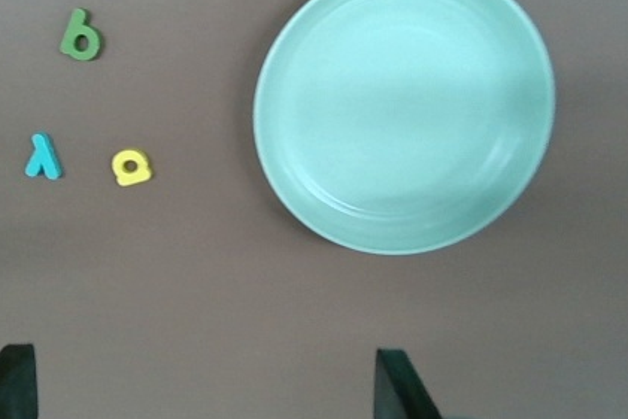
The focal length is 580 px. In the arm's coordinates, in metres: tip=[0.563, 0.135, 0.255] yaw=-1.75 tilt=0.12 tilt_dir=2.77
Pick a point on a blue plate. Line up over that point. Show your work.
Blue plate: pixel (404, 93)
Where the gripper would land: (237, 150)
Error right in the image: about 0.117 m
Error up in the image: about 0.040 m
Image right, in the arm's axes = (cos(yaw), sin(yaw)) = (cos(-1.75), sin(-1.75)) = (-0.178, -0.984)
Image up, in the arm's axes = (-sin(yaw), cos(yaw)) = (0.984, -0.178)
Move = error right * image right + error up * image up = 0.117 * (-0.178, -0.984) + 0.040 * (0.984, -0.178) = (0.019, -0.122) m
Goal = tip + move = (0.563, 0.135) + (0.019, -0.122) = (0.582, 0.013) m
Distance to move = sqrt(0.019^2 + (-0.122)^2) = 0.123 m
Lined up before moving (within 0.02 m)? 0.123 >= 0.02, so no
